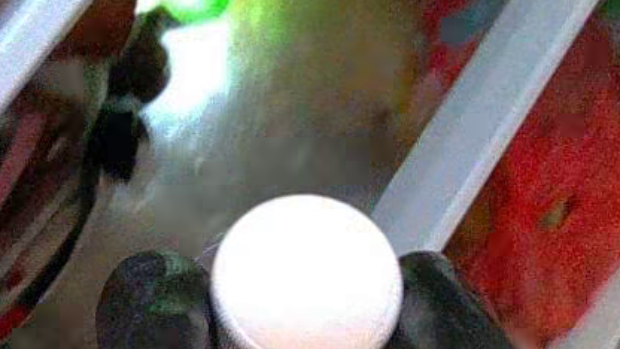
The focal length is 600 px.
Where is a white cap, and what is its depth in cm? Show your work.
Position in the image: (304, 275)
Opposite edges: (212, 295), (401, 295)
Span in pixels = 401 - 212 = 189 px
Real span ~ 2.8 cm
Depth = focal length * real span / span in pixels = 600 * 2.8 / 189 = 8.9 cm
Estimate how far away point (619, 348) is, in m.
0.346
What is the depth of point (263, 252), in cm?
9.0
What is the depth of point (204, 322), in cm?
8.3
